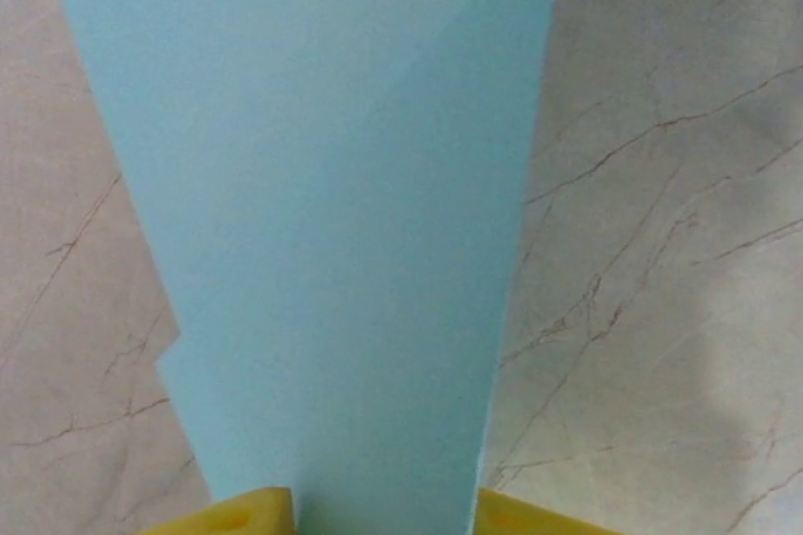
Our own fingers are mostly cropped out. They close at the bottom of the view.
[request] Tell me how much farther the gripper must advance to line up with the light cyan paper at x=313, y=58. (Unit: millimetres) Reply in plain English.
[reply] About 65 millimetres.
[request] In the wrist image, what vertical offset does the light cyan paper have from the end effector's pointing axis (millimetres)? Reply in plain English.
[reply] Jog 55 millimetres up.
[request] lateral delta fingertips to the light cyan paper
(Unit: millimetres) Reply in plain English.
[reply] 10 millimetres left, more or less.
